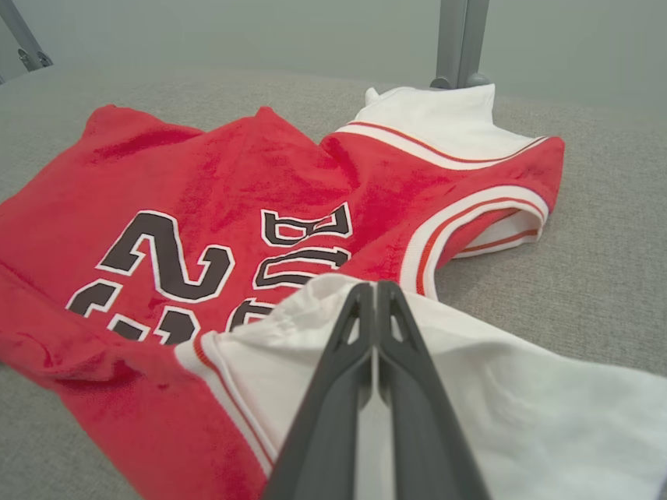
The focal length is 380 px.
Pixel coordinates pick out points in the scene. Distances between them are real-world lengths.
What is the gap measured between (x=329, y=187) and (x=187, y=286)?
0.10 meters

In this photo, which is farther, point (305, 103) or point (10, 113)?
point (10, 113)

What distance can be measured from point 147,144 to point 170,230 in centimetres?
11.1

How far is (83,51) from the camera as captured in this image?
93.3 centimetres

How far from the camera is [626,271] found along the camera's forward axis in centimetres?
20.0

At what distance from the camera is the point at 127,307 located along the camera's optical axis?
0.702ft

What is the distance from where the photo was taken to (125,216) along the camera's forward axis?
0.26 metres

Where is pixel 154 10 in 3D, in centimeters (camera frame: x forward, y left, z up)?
(77.5, 35.0, 47.0)

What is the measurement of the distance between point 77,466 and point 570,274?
26.6 cm

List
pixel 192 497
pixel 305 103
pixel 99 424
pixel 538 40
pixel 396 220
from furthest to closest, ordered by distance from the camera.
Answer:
pixel 538 40
pixel 305 103
pixel 396 220
pixel 99 424
pixel 192 497

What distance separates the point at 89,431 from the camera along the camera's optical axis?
0.586 ft

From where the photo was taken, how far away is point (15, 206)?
293mm

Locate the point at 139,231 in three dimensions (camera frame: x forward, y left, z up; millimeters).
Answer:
(242, 118, 11)

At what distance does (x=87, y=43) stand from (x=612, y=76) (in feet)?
3.50

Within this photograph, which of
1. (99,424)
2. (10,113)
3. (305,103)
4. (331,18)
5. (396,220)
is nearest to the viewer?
(99,424)

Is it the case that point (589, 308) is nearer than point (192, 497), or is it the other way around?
point (192, 497)

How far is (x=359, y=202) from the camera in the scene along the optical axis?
0.737ft

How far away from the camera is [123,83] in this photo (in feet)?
1.45

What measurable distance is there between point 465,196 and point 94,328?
200 mm

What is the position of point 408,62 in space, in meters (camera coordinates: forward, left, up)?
(0.657, -0.128, 0.320)

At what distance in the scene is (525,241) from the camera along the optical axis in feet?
0.72

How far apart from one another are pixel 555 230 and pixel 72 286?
11.29 inches

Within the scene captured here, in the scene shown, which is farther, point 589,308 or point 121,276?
point 121,276
